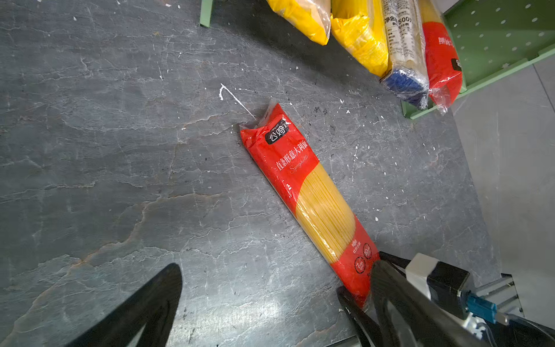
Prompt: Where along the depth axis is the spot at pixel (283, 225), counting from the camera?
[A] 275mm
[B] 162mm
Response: A

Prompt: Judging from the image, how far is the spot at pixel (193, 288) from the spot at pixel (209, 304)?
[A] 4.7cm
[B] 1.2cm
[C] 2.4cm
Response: C

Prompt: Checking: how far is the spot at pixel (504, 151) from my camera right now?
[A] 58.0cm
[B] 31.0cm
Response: A

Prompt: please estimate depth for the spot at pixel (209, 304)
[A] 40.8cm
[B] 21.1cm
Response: B

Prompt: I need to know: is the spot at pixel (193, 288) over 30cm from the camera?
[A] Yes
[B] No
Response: B

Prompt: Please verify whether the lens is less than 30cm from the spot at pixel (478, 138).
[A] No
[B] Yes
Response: A

